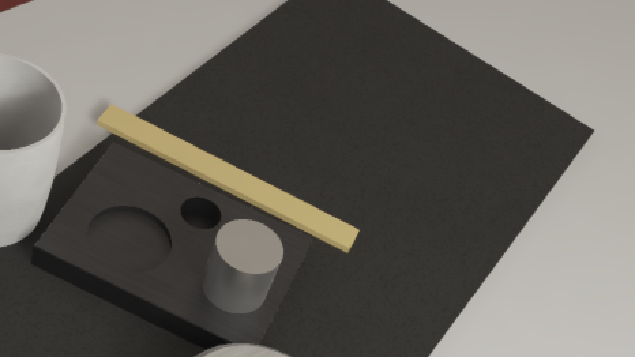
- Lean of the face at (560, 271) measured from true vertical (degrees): 90
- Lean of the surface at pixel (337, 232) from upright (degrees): 89
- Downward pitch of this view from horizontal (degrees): 44
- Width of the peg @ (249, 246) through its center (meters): 0.036
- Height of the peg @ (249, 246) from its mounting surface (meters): 0.035
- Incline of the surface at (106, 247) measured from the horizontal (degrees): 0
